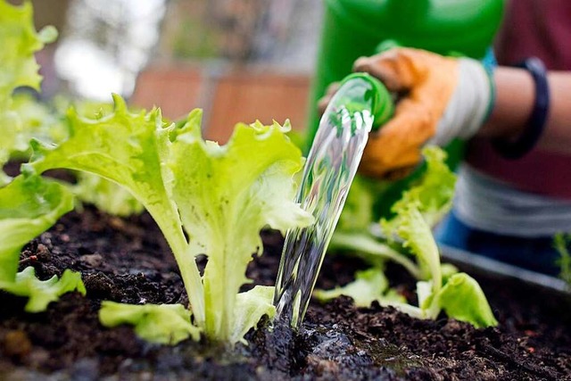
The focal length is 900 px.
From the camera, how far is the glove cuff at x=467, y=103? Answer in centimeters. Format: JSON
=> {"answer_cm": 73.8}
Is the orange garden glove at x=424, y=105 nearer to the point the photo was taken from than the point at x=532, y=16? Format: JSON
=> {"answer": true}
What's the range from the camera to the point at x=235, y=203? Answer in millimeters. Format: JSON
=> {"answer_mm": 429}
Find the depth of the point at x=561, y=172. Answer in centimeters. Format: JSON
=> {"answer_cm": 90.8}
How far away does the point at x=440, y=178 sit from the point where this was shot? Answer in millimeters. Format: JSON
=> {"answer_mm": 668}
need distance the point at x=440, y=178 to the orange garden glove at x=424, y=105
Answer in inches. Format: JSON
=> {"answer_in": 2.8}
